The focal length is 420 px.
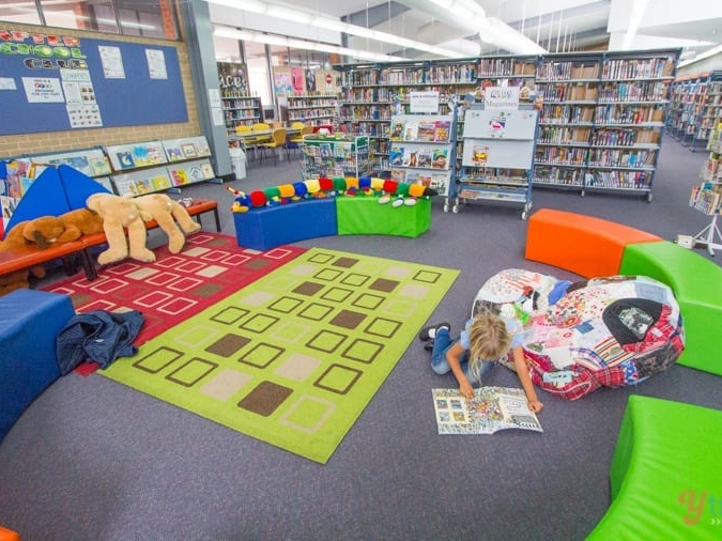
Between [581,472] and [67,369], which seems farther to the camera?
[67,369]

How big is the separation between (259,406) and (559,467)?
1.72m

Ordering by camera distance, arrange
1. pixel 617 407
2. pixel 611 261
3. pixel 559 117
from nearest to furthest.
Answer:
1. pixel 617 407
2. pixel 611 261
3. pixel 559 117

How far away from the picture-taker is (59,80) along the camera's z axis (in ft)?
21.7

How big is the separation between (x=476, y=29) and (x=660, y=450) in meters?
11.0

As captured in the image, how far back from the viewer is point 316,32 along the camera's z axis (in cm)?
1476

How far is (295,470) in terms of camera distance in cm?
217

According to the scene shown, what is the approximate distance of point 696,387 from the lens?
2.63 metres

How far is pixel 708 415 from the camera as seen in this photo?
5.69 ft

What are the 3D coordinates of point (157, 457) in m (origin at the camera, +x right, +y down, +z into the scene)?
(-1.09, 1.00, 2.28)

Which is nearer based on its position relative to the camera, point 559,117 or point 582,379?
point 582,379

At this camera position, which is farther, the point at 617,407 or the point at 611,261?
the point at 611,261

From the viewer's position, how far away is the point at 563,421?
2413mm

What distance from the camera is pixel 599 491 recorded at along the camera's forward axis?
1998mm

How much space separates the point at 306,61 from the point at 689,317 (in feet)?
56.1

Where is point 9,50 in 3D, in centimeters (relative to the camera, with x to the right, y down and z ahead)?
(-498, -311, 606)

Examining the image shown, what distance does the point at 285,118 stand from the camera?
14.8m

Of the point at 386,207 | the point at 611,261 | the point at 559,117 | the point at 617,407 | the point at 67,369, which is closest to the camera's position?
the point at 617,407

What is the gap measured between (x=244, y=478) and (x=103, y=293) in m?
2.92

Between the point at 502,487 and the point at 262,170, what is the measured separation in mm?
9589

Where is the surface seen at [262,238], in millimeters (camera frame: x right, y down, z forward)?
(-1182, -380, 5077)

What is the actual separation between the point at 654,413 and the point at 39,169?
6327 millimetres

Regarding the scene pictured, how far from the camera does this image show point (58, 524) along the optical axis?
1.96 meters
